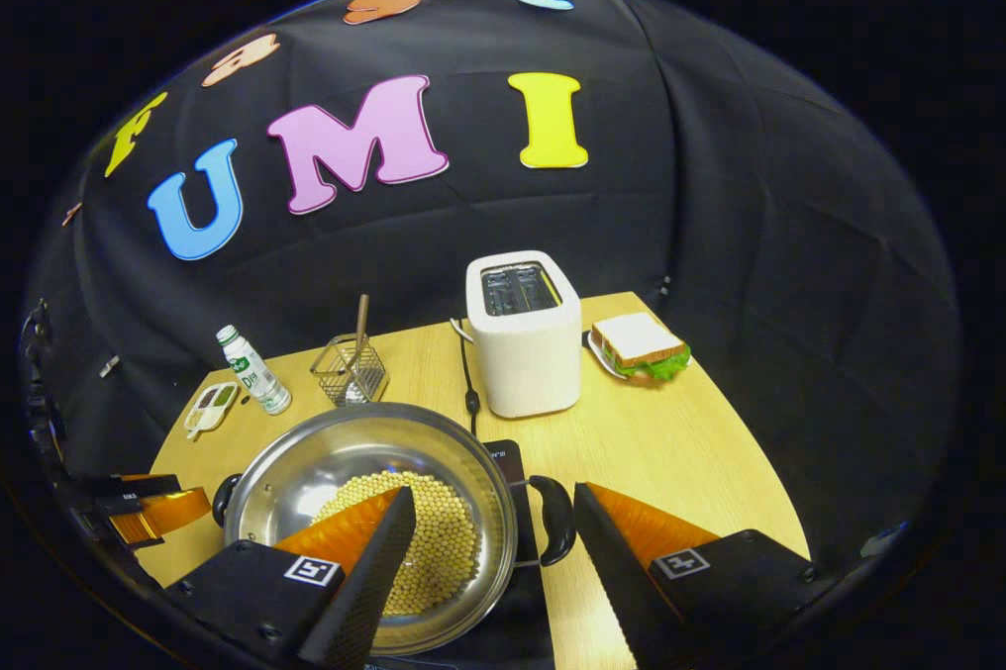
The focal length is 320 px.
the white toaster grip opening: 113mm
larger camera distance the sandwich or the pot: The sandwich
